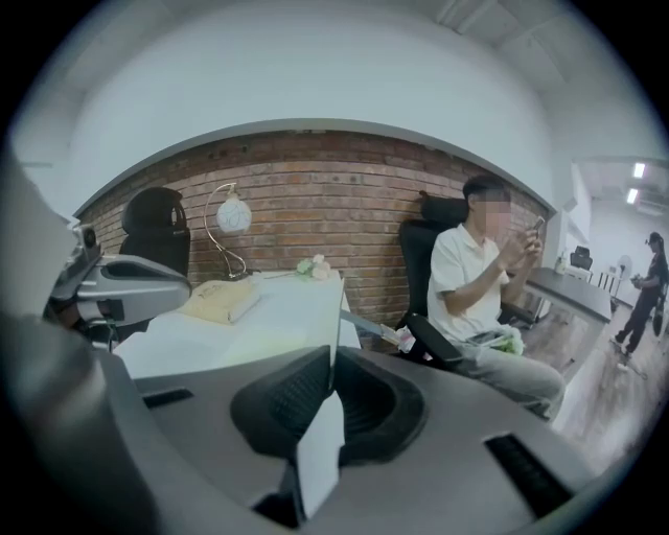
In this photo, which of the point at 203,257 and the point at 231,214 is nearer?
the point at 231,214

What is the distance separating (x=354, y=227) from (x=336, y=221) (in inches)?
3.91

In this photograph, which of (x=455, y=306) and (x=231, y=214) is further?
(x=455, y=306)

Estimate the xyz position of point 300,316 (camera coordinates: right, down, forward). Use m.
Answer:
(-0.096, 0.128, 0.401)

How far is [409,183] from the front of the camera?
733mm

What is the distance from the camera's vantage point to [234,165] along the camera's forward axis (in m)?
0.612

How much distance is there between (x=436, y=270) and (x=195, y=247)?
1196mm

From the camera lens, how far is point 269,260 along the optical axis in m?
0.761

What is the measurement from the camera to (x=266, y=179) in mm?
654

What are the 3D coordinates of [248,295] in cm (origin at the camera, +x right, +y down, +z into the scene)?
(-25.3, 7.8, 41.1)

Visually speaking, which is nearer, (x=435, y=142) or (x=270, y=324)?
(x=270, y=324)

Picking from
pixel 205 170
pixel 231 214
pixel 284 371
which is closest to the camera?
pixel 284 371

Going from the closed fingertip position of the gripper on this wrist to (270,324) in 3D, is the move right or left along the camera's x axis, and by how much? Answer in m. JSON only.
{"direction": "left", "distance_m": 0.156}

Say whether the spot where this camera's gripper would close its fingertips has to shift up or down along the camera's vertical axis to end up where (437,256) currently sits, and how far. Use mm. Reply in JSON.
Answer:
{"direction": "up", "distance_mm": 102}

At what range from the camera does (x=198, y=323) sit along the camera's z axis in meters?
0.325

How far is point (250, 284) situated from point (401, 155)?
0.920 m

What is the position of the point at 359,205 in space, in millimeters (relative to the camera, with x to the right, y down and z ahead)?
(109, -310, 740)

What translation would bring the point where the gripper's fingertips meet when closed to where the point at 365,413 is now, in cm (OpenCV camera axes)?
(2.4, 3.3, -3.4)

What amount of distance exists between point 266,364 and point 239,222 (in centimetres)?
57.4

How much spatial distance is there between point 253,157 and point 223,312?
718 millimetres

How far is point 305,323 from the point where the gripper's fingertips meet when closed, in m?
0.285

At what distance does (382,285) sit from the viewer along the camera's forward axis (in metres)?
0.873

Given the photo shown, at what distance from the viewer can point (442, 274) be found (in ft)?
1.868

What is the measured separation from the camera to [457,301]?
0.523m

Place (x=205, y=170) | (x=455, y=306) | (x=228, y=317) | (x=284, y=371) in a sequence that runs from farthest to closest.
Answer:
(x=205, y=170) → (x=455, y=306) → (x=228, y=317) → (x=284, y=371)

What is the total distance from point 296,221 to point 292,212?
0.045 metres

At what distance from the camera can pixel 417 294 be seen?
27.26 inches
